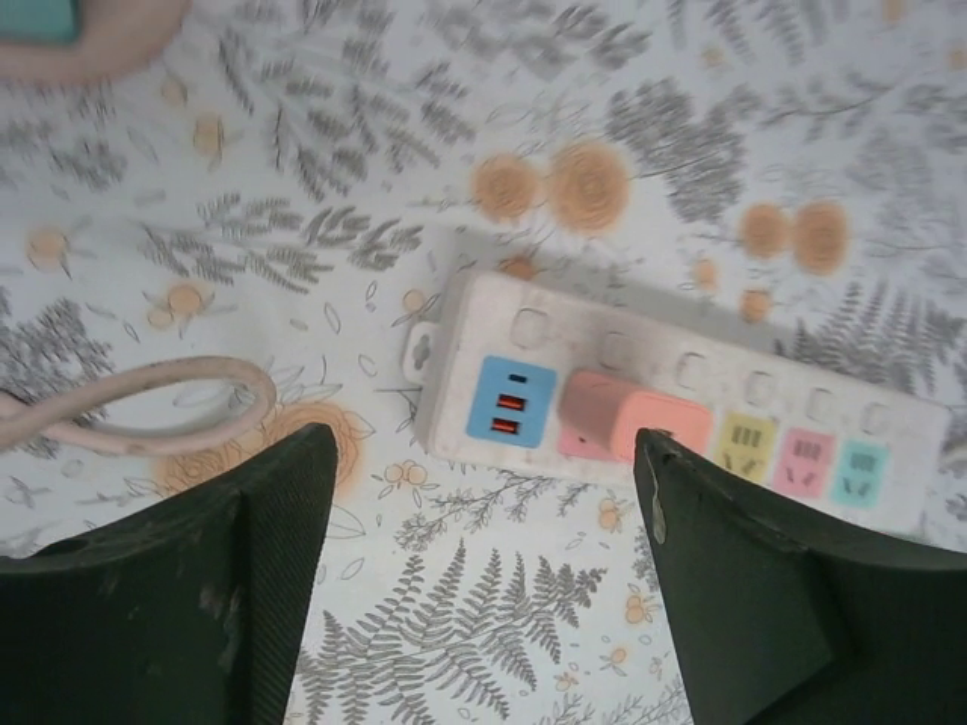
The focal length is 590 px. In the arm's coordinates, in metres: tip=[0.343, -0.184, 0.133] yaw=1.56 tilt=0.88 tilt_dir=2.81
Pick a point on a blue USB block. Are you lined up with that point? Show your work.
Blue USB block: at (515, 391)
Spot straight below the gripper: (391, 393)
Offset right in the picture ≈ 0.046 m
Offset up in the picture ≈ 0.002 m
Picture right, in the arm's axes = (cos(yaw), sin(yaw)) = (cos(1.56), sin(1.56)) = (0.011, 1.000)
Picture up, in the arm's axes = (-sin(yaw), cos(yaw)) = (-1.000, 0.011)
Move = offset right * picture right + offset up * picture up = 0.046 * (0.011, 1.000) + 0.002 * (-1.000, 0.011) = (-0.001, 0.046) m
New position = tip + move = (0.343, -0.184) + (-0.001, 0.046) = (0.342, -0.138) m
Distance to move = sqrt((-0.001)^2 + 0.046^2) = 0.046 m
Lined up (within 0.02 m)? 0.046 >= 0.02, so no
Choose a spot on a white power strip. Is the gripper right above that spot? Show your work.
White power strip: at (848, 446)
Spot straight below the gripper: (391, 393)
Offset right in the picture ≈ 0.237 m
Offset up in the picture ≈ -0.034 m
Picture right, in the arm's axes = (cos(yaw), sin(yaw)) = (cos(1.56), sin(1.56)) = (0.011, 1.000)
Picture up, in the arm's axes = (-sin(yaw), cos(yaw)) = (-1.000, 0.011)
Move = offset right * picture right + offset up * picture up = 0.237 * (0.011, 1.000) + (-0.034) * (-1.000, 0.011) = (0.037, 0.237) m
New position = tip + move = (0.343, -0.184) + (0.037, 0.237) = (0.380, 0.053) m
Distance to move = sqrt(0.037^2 + 0.237^2) = 0.240 m
Lined up (within 0.02 m)? 0.240 >= 0.02, so no
